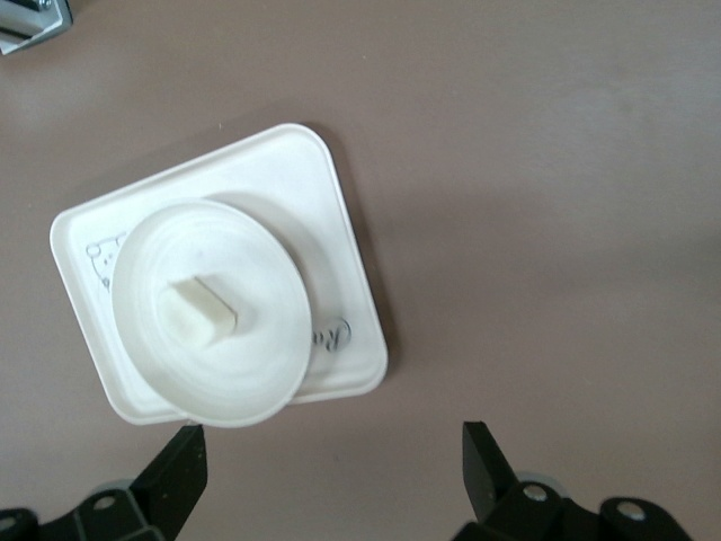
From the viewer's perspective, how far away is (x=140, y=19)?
362mm

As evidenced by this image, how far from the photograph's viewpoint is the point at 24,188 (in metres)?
0.439

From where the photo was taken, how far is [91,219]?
0.421 meters

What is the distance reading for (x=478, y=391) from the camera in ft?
1.127

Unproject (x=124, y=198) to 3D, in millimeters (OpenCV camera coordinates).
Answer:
(-222, -68, 403)

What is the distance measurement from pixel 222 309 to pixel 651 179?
33.5cm

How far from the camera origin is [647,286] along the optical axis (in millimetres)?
294

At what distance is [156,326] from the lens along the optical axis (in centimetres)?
42.2

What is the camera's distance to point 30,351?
48.8 cm

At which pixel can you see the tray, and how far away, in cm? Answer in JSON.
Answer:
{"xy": [338, 225], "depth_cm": 34.7}

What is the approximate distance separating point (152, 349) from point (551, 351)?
362mm

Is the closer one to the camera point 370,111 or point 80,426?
point 370,111

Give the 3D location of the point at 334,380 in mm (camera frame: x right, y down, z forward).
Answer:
(-25, 93, 376)

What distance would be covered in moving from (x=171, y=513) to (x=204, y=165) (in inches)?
12.02

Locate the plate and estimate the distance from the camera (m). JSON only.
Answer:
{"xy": [242, 367], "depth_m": 0.401}

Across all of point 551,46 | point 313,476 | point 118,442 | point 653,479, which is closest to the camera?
point 551,46

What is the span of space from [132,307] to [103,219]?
0.293ft

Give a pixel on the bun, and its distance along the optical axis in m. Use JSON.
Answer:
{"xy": [203, 310], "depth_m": 0.356}

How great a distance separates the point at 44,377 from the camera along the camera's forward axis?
490 millimetres

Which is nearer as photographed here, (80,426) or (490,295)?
(490,295)
